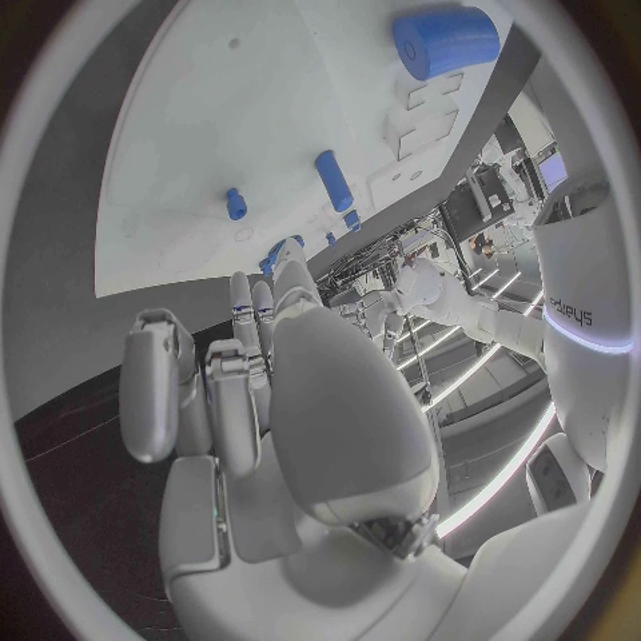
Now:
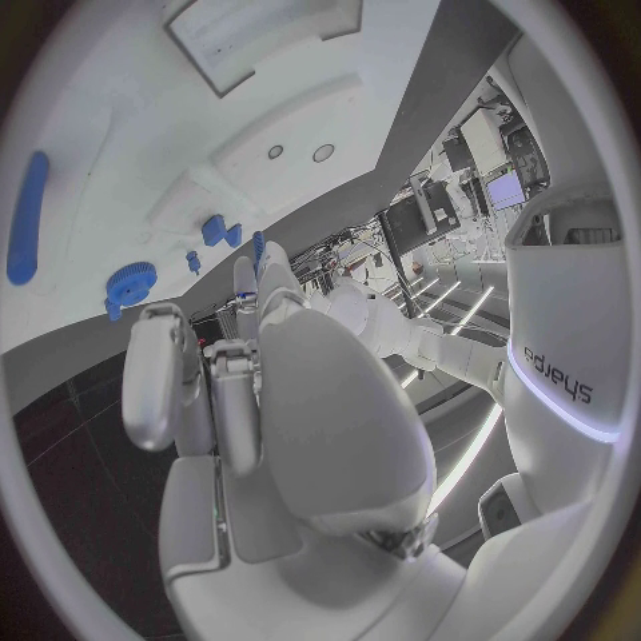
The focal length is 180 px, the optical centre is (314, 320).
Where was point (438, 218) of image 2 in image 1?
[493, 204]
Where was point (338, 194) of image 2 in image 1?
[414, 194]
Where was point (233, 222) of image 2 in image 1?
[357, 215]
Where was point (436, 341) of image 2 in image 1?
[492, 316]
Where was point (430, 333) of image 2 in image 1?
[488, 308]
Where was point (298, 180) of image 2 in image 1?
[398, 190]
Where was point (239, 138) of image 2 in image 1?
[385, 171]
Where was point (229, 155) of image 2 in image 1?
[377, 178]
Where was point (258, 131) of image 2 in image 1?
[393, 168]
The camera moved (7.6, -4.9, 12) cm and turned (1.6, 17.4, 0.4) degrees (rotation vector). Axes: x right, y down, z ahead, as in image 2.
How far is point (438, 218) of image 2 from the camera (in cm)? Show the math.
In image 1: (493, 204)
Lens distortion: too large to triangulate
Depth ≈ 104.6 cm
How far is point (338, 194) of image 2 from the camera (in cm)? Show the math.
In image 1: (414, 194)
Lens distortion: too large to triangulate
Depth ≈ 28.2 cm
